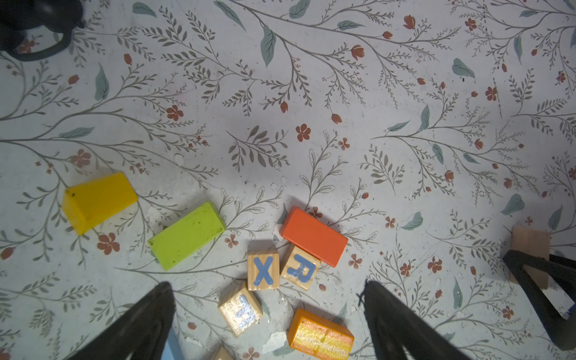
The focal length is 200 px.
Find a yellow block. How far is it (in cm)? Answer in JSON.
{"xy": [97, 199], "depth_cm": 16.5}
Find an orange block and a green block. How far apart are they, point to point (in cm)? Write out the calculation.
Orange block: at (302, 230), depth ≈ 19.1 cm
Green block: at (183, 238), depth ≈ 17.7 cm
Difference in the image plane ≈ 10.7 cm
Depth difference = 19.1 - 17.7 = 1.4 cm
Distance = √(difference in the image plane² + depth difference²) = √(10.7² + 1.4²) = 10.8 cm
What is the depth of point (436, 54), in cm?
23.3
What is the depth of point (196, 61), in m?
0.200
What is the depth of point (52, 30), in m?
0.180
